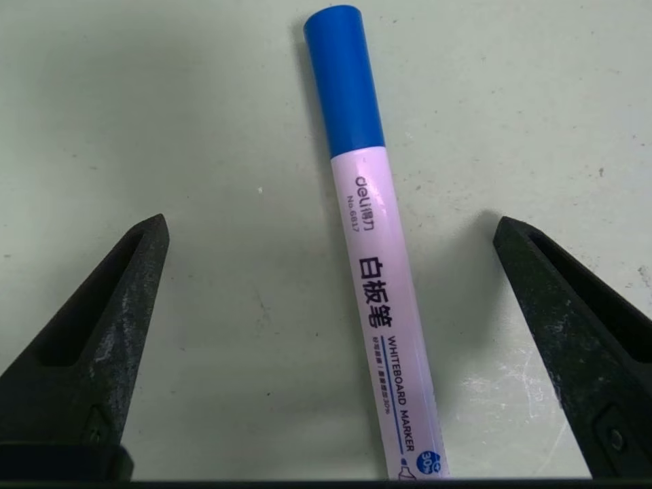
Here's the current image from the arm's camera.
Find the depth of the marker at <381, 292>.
Roughly 0.114 meters.

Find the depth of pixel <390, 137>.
Roughly 0.128 meters.

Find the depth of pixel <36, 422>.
Roughly 0.061 meters.

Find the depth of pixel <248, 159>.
Roughly 0.128 meters.

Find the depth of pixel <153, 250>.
Roughly 0.108 meters.

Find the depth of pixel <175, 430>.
Roughly 0.130 meters.

